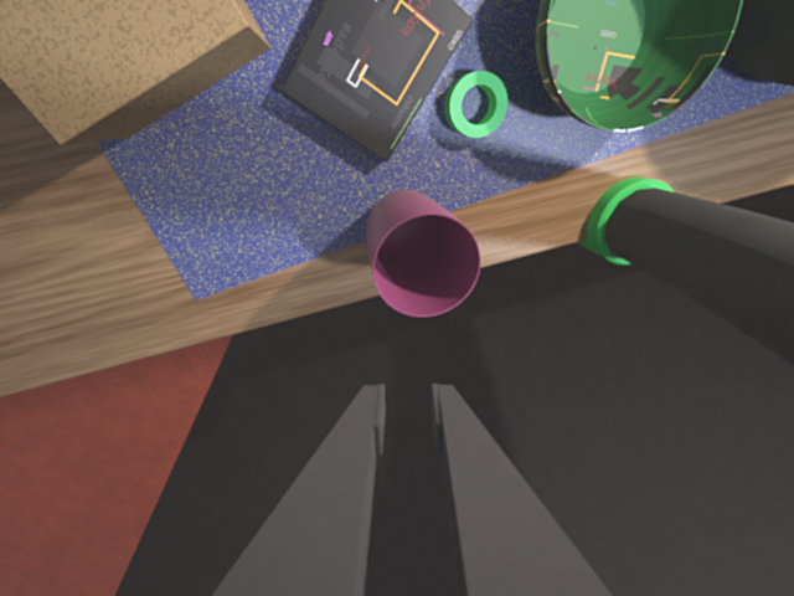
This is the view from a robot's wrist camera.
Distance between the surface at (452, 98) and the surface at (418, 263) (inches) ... 6.0 inches
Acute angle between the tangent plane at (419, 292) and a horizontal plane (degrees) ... 89°
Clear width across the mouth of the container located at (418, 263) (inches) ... 3.2 inches
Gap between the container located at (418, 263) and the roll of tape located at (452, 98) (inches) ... 2.5 inches
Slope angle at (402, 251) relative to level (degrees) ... 0°
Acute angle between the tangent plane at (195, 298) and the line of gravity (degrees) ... 87°
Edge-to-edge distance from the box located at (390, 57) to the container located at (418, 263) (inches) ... 1.1 inches
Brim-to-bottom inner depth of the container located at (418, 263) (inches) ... 4.3 inches
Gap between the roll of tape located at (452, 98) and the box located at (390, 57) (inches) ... 0.6 inches
